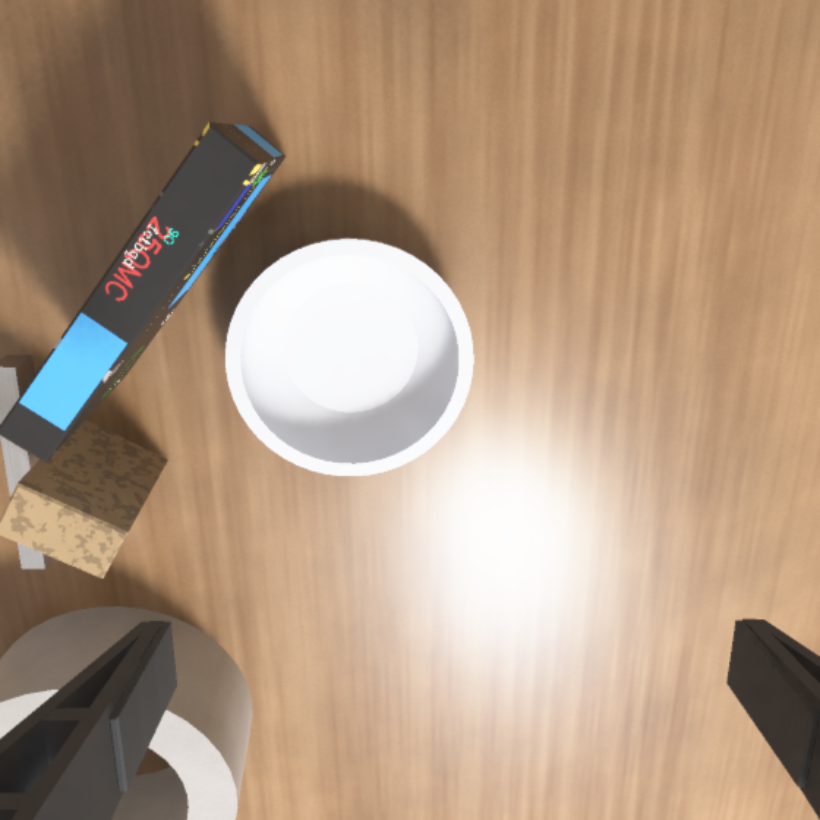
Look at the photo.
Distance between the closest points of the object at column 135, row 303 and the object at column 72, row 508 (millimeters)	24 millimetres
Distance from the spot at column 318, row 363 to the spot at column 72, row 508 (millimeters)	95 millimetres
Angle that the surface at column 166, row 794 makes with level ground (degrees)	90°
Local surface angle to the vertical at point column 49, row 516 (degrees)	90°
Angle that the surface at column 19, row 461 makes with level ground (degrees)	0°
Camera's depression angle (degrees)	68°
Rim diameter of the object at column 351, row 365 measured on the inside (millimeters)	75 millimetres
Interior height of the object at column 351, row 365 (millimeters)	19 millimetres
